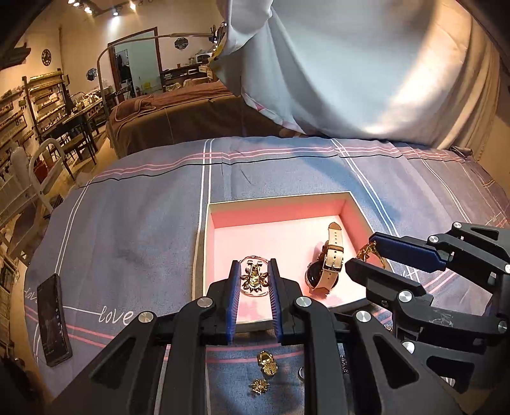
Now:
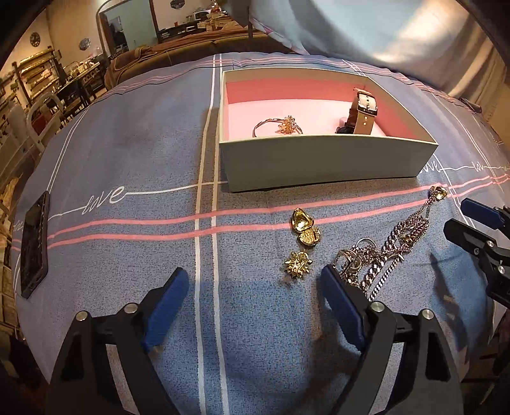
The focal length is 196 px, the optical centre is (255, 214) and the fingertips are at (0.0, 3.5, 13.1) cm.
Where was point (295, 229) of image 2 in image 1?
[260, 363]
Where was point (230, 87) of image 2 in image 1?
[215, 216]
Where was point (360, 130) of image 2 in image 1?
[324, 283]
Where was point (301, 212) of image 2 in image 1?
[265, 353]
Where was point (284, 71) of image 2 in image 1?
[265, 201]
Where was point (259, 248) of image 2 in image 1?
[235, 373]
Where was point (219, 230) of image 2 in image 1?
[208, 361]
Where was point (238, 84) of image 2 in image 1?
[222, 212]
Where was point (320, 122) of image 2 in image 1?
[296, 254]
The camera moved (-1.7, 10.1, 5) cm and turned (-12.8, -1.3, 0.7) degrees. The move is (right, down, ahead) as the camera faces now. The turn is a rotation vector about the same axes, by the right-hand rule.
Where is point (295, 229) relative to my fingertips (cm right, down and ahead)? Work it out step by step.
In image 1: (260, 363)
Lens distortion: too large to triangulate
Depth ≈ 13.6 cm
Right of the camera = (x − centre x) × depth ÷ focal length = (295 − 255) × 13.6 ÷ 196 = 2.8 cm
Down from the camera = (y − centre y) × depth ÷ focal length = (229 − 214) × 13.6 ÷ 196 = 1.0 cm
From the fingertips = (right, down, depth) − fingertips = (2.8, 1.0, 13.6) − (0.0, 3.5, 13.1) = (2.8, -2.5, 0.5) cm
Between the fingers? no
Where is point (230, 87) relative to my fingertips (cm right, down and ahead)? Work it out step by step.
In image 1: (215, 216)
Lens distortion: too large to triangulate
Depth ≈ 20.2 cm
Right of the camera ≈ -3.0 cm
Down from the camera ≈ -15.5 cm
From the fingertips = (right, down, depth) − fingertips = (-3.0, -15.5, 20.2) − (0.0, 3.5, 13.1) = (-3.0, -19.0, 7.1) cm
Between the fingers? no
